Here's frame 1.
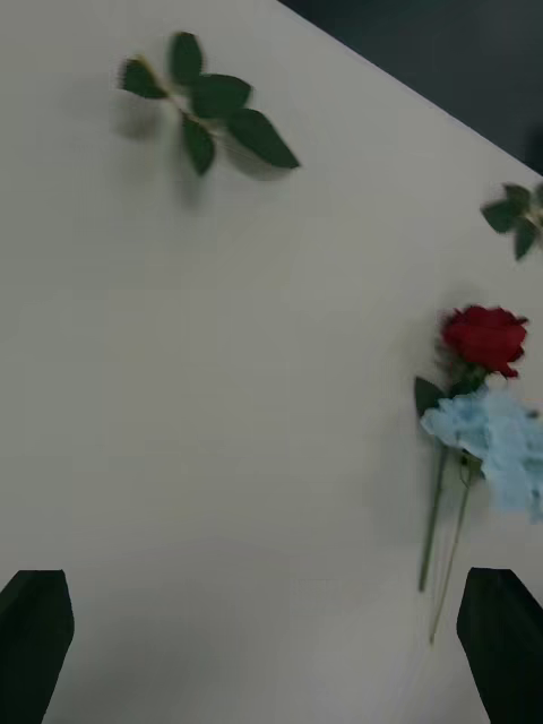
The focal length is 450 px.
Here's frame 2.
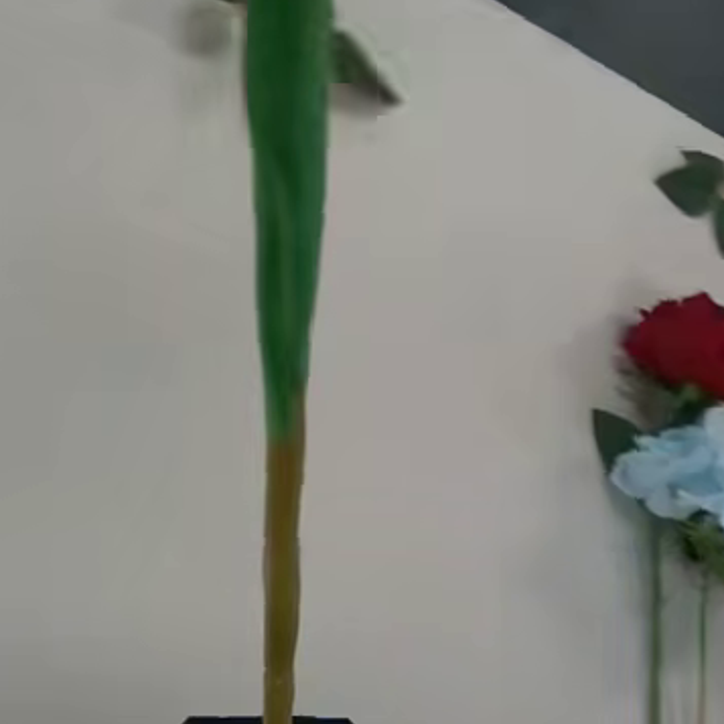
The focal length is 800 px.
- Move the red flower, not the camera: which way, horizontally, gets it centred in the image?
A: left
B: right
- A
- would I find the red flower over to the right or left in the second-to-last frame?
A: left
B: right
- B
